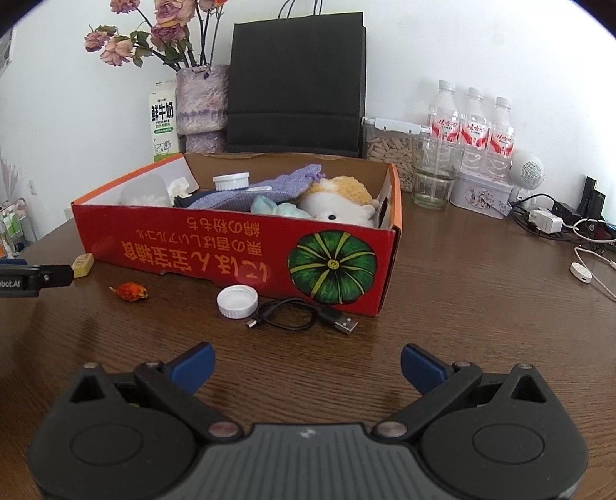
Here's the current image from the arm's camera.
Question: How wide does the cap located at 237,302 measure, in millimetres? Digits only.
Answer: 31

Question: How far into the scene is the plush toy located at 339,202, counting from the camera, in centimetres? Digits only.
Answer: 26.3

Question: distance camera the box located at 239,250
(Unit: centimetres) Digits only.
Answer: 19.9

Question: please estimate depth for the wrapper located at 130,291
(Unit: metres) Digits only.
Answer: 0.205

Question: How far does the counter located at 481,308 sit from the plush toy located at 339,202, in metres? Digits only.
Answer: 0.163

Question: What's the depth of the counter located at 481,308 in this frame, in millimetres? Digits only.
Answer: 218

